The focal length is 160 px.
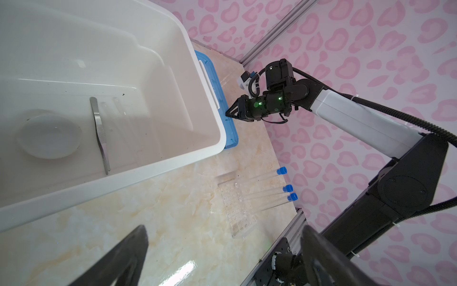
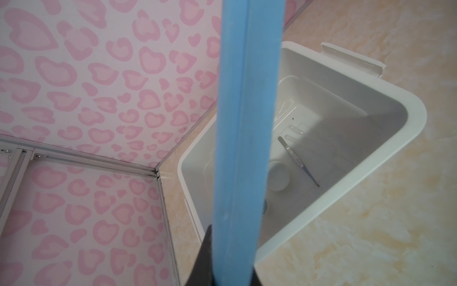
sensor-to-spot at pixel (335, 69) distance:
215 mm
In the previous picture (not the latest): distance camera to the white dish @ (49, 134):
231 mm
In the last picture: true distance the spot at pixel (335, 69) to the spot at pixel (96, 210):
696 mm
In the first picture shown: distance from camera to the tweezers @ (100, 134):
286 mm
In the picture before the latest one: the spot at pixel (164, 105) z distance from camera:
317 mm
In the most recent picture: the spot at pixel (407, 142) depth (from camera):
160 mm
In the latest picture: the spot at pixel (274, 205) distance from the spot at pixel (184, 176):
217 mm
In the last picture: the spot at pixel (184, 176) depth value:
348 mm
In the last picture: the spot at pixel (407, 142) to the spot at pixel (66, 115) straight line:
708 mm
